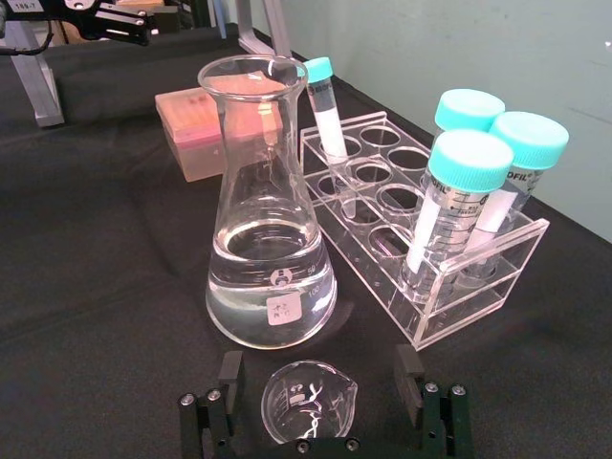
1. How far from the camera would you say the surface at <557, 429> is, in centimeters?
Maybe 19.7 cm.
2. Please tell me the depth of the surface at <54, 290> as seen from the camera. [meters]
Somewhere near 0.260 m.
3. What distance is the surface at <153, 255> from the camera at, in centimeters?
Roughly 28.5 cm from the viewpoint.
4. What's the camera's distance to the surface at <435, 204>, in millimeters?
Roughly 183 mm from the viewpoint.
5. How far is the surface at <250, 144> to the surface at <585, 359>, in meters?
Roughly 0.235 m in a straight line.
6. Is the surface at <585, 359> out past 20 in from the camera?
no
